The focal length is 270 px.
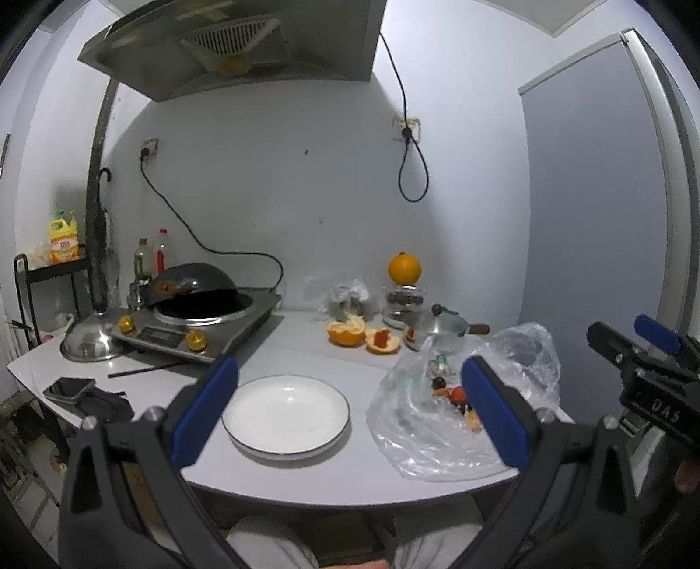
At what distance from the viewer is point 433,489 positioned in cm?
23.2

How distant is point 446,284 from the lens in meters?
0.895

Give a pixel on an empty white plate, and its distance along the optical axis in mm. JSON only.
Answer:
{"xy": [285, 411], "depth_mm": 369}

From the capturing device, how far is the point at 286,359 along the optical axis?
55.6cm

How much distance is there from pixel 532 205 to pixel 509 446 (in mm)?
805

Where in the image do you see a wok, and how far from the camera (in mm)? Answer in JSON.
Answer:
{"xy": [195, 279], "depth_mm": 609}

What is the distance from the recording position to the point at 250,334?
624 mm

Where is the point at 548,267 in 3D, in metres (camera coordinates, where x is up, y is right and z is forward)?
(0.040, 0.541, 0.580)

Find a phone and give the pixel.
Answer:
[70,386]

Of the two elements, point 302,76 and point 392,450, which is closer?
point 392,450

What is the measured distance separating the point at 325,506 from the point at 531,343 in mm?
435

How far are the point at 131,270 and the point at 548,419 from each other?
1245 mm

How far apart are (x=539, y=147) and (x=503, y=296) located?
568 millimetres

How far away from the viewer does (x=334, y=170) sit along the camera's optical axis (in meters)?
0.815

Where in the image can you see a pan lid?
(85, 344)

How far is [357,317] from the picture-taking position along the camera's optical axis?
660mm

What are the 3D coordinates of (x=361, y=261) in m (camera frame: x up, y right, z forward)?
(0.067, 0.042, 0.872)

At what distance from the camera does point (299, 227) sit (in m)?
0.846

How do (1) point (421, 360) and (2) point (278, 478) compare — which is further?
(1) point (421, 360)

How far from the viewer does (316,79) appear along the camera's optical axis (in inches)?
29.43

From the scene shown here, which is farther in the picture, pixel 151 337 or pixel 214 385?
pixel 151 337
